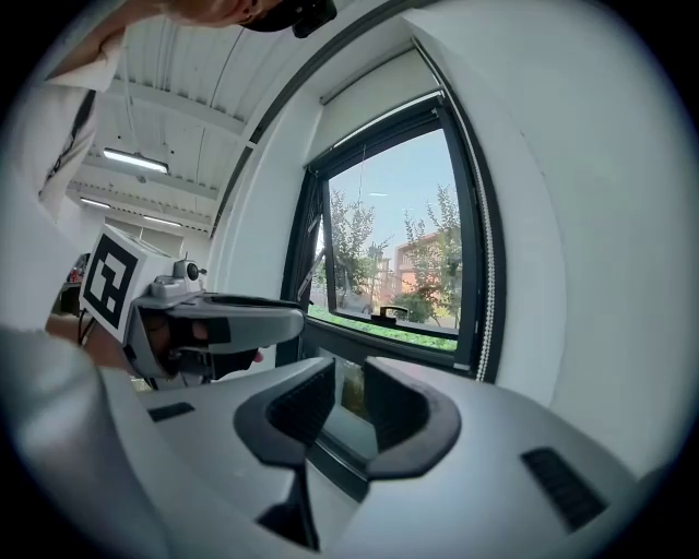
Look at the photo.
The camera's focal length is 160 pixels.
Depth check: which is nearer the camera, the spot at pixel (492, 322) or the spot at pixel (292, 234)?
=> spot at pixel (492, 322)
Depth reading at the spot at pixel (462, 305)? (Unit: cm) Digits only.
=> 29.0
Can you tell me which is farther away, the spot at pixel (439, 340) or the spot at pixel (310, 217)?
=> spot at pixel (310, 217)
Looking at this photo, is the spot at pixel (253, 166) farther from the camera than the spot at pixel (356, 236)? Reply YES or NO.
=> YES
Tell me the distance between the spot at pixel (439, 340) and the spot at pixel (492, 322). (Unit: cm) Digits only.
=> 34.4
